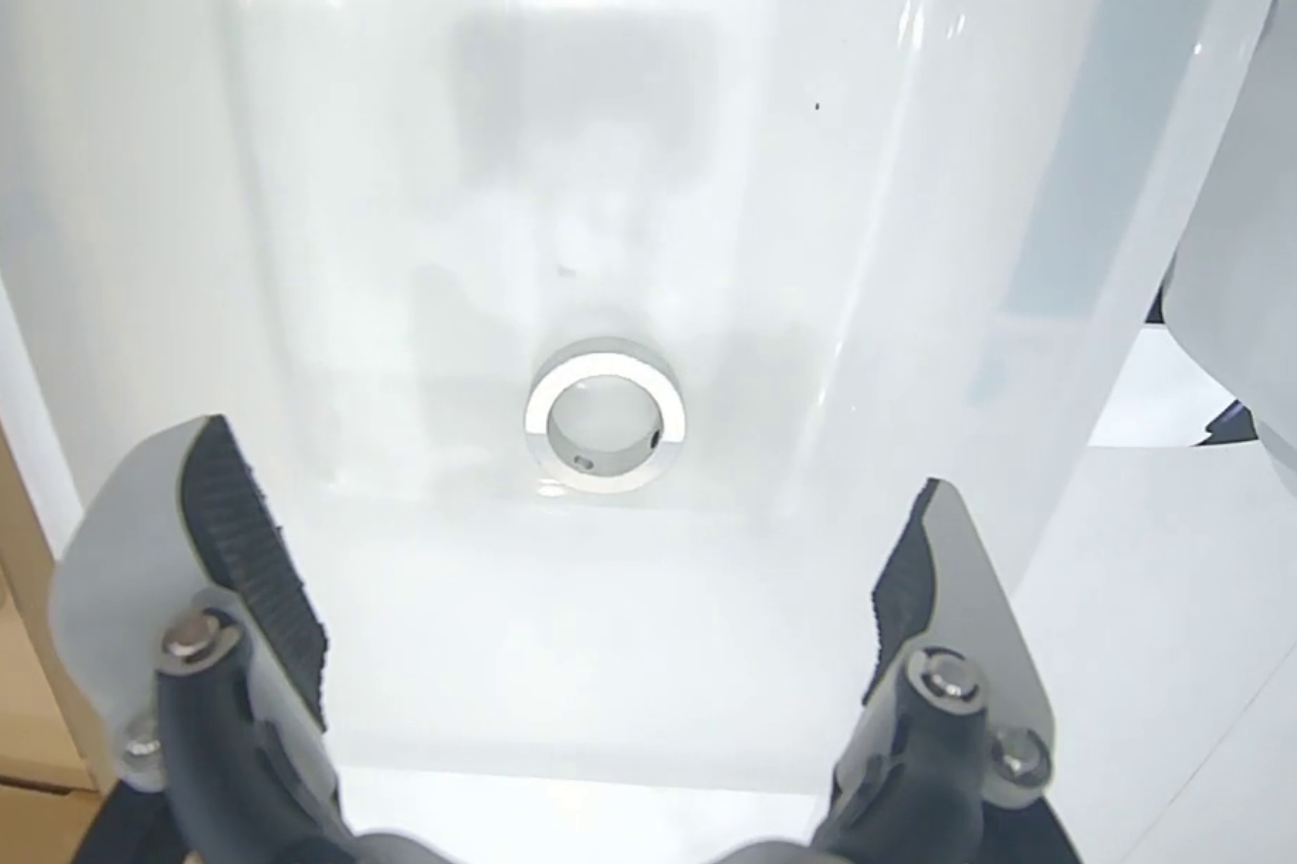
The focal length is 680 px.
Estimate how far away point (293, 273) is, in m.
0.201
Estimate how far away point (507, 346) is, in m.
0.207
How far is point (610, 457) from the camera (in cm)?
21.7
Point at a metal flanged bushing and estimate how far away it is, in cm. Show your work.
Pixel: (615, 458)
Edge pixels: (528, 442), (680, 391)
Apparent size = √((680 − 528)² + (442 − 391)²) = 160 px
Actual size ≈ 4.8 cm
Distance from the camera = focal length × actual size / apparent size = 680 × 4.8 / 160 = 20.4 cm
